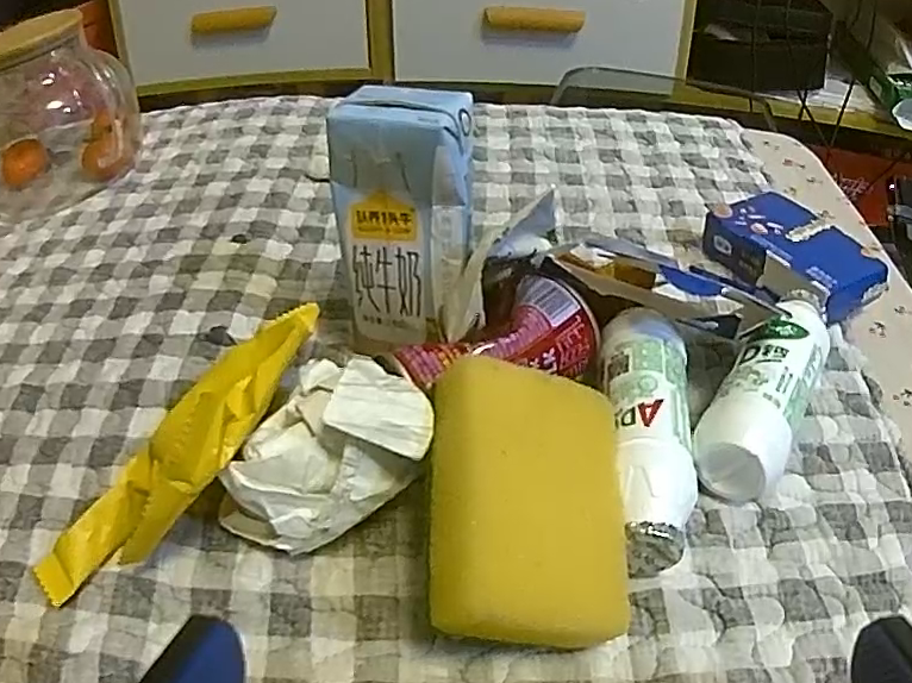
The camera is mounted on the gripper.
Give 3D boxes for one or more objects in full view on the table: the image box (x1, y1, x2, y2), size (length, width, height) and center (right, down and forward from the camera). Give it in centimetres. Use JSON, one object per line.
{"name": "yellow sponge", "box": [430, 356, 629, 648], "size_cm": [7.7, 5.9, 6.3], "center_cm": [2.1, 5.7, 22.2]}
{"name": "yellow wrapper", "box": [33, 303, 319, 607], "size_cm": [13.6, 5.0, 5.1], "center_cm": [-9.8, 4.7, 24.6]}
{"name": "crumpled white paper", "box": [220, 357, 433, 553], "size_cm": [5.8, 5.3, 6.0], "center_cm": [-4.2, 4.7, 23.8]}

